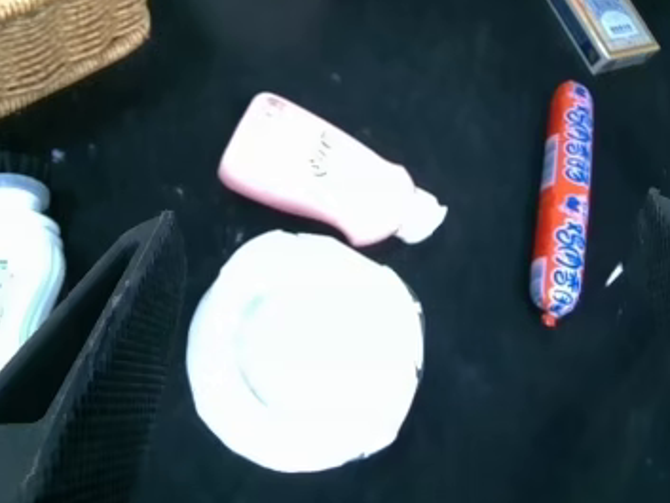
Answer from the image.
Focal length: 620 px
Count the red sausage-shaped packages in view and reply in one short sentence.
There is one red sausage-shaped package.
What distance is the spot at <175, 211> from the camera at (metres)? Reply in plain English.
0.296 m from the camera.
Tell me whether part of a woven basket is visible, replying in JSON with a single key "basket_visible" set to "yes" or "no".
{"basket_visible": "yes"}
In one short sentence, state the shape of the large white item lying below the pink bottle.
It is roughly round.
